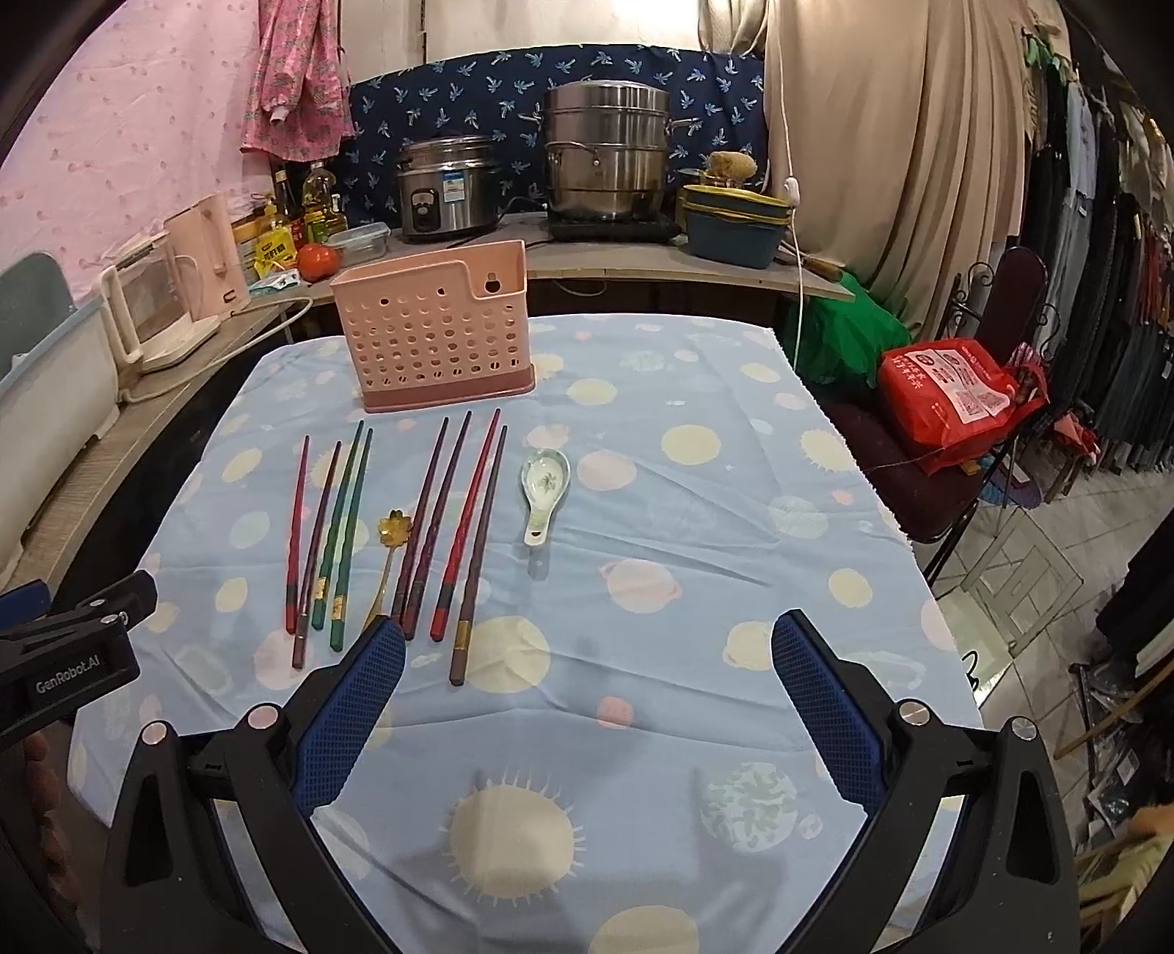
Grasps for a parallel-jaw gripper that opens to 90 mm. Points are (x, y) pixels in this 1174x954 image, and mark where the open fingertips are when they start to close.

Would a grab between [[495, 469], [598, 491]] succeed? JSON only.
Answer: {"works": true}

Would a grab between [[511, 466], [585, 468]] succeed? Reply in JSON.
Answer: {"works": true}

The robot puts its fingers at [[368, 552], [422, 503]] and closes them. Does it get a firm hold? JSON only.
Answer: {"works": false, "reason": "slips"}

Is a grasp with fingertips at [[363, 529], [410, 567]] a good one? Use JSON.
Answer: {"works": false, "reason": "misses"}

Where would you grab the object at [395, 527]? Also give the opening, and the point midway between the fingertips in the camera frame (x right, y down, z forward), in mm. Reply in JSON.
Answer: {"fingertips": [[395, 557], [396, 500]], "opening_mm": 58, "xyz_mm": [-144, 25, 316]}

